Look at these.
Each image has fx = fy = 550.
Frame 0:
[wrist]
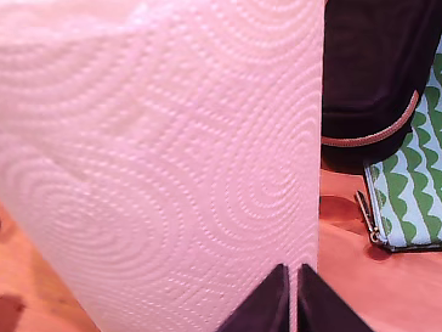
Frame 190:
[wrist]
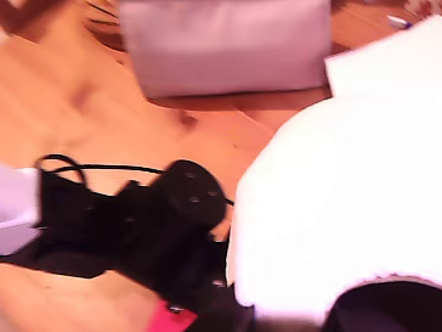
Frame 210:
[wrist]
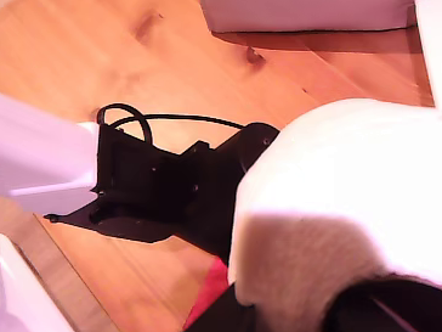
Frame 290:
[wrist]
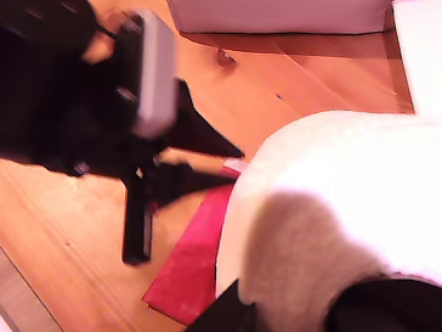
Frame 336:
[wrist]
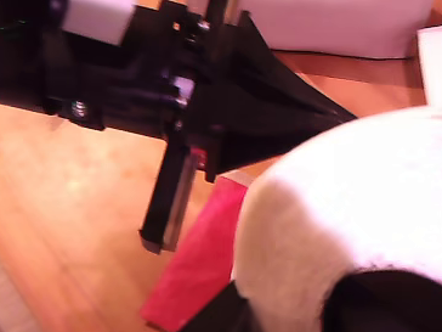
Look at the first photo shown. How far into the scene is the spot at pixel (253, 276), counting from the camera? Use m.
0.211 meters
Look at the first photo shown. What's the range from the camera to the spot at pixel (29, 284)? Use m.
0.321 meters
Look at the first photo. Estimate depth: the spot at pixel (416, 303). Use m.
0.272 meters
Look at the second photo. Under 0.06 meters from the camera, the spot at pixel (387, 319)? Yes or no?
no
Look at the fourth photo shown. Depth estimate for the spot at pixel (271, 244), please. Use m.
0.098 meters
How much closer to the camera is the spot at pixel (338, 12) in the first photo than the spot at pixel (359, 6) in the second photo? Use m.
0.470 meters
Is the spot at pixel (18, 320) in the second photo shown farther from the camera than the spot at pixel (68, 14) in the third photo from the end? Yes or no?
no
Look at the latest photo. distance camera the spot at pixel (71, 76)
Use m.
0.266 meters
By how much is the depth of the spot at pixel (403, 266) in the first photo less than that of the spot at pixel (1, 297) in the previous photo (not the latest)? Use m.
0.280 meters
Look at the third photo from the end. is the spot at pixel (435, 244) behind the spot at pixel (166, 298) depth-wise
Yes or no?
no
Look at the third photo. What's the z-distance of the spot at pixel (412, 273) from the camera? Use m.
0.088 meters
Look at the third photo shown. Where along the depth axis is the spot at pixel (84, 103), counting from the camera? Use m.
0.719 meters
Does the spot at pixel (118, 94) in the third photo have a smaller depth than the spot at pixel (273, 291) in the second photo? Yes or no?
no
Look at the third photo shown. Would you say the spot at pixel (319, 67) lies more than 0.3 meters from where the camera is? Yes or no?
yes
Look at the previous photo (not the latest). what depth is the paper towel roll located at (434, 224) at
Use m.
0.090 meters
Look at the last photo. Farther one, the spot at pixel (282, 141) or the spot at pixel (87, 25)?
the spot at pixel (282, 141)
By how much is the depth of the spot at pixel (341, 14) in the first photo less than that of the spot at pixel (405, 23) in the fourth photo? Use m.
0.219 meters
